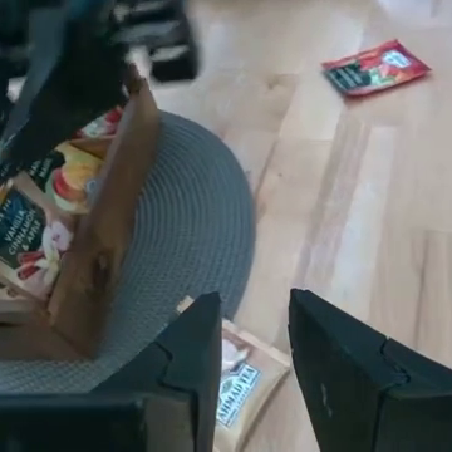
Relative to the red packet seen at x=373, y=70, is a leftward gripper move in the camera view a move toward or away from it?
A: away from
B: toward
A

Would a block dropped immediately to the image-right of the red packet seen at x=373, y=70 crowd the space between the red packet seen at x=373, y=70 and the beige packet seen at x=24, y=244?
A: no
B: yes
A

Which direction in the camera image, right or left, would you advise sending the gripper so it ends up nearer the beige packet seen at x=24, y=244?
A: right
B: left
B

